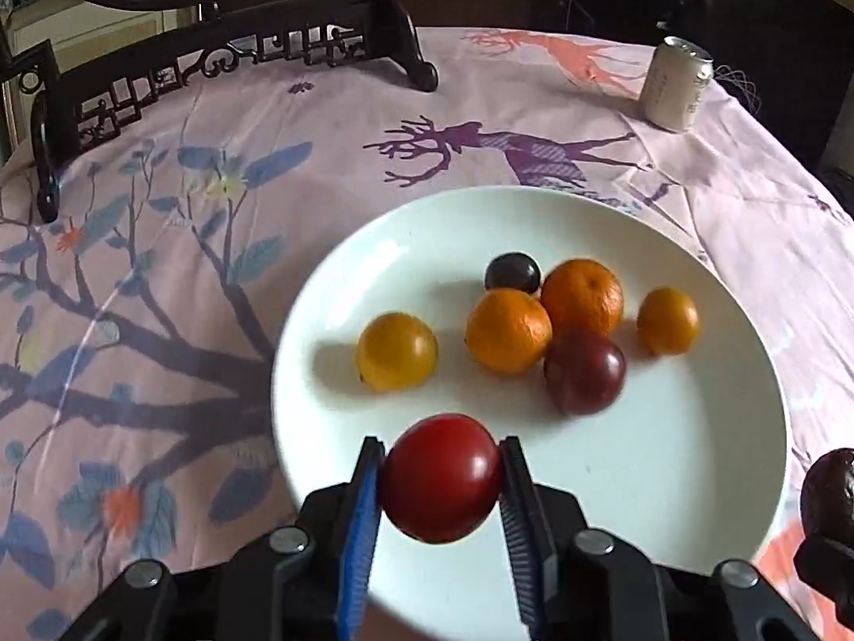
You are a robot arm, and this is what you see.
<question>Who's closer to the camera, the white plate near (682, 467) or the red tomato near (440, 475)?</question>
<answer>The red tomato is nearer the lens.</answer>
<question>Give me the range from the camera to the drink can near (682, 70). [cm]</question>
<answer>The camera is 38.2 centimeters from the drink can near (682, 70).</answer>
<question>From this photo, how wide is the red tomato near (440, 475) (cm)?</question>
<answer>I'd estimate 2.8 centimeters.</answer>
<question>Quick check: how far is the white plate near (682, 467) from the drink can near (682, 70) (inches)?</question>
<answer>Best guess: 14.8 inches.</answer>
